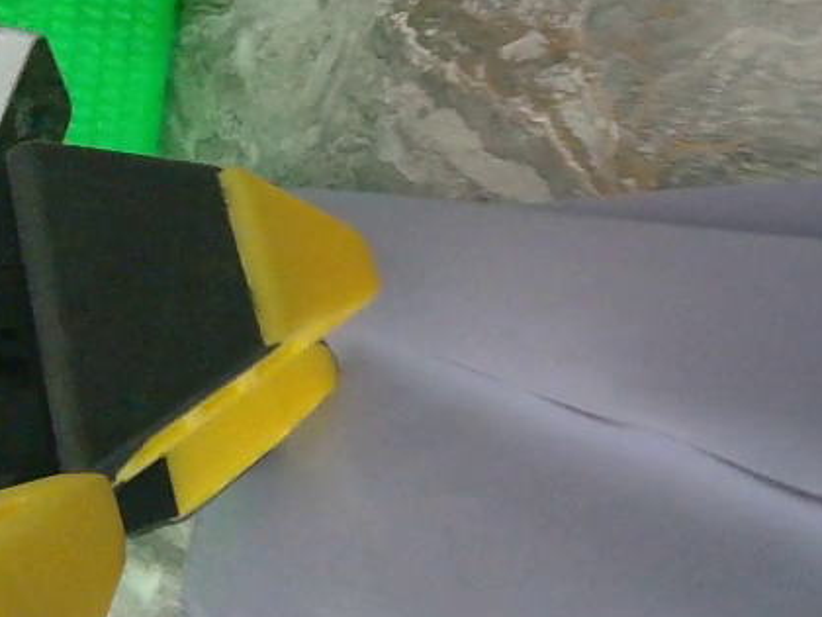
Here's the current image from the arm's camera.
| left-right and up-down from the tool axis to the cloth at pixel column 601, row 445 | 3cm to the right and 5cm down. |
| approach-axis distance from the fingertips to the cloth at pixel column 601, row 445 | 7cm. |
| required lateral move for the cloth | Right. |
